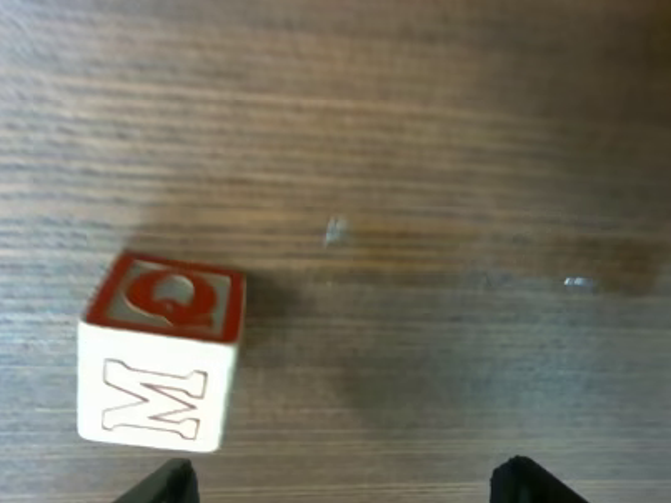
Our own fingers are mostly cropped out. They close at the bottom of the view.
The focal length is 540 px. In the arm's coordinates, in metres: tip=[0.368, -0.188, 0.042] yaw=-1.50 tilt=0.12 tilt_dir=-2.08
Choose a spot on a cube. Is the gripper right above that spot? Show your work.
Cube: at (165, 310)
Where the gripper would land: (329, 323)
Offset right in the picture ~ -0.035 m
Offset up in the picture ~ 0.019 m
Picture right, in the arm's axes = (cos(yaw), sin(yaw)) = (cos(-1.50), sin(-1.50)) = (0.071, -0.997)
Picture up, in the arm's axes = (-sin(yaw), cos(yaw)) = (0.997, 0.071)
Move = offset right * picture right + offset up * picture up = -0.035 * (0.071, -0.997) + 0.019 * (0.997, 0.071) = (0.016, 0.036) m
New position = tip + move = (0.368, -0.188) + (0.016, 0.036) = (0.384, -0.152) m
Length of the move = sqrt(0.016**2 + 0.036**2) = 0.039 m
Lined up (within 0.02 m)? 0.039 >= 0.02, so no
